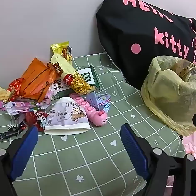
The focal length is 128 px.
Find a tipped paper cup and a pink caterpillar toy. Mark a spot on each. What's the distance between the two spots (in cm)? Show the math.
Tipped paper cup: at (66, 116), depth ≈ 25.9 cm
Pink caterpillar toy: at (90, 110), depth ≈ 27.7 cm
Gap across the image ≈ 5.2 cm
Depth gap = 27.7 − 25.9 = 1.8 cm
Total distance = √(gap across the image² + depth gap²) = √(5.2² + 1.8²) = 5.5 cm
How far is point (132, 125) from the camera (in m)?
0.258
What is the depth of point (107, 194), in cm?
14.5
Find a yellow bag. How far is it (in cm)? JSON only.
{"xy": [176, 90], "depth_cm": 19.0}
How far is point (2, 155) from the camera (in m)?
0.065
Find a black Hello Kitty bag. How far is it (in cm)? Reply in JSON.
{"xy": [152, 44], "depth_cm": 28.1}
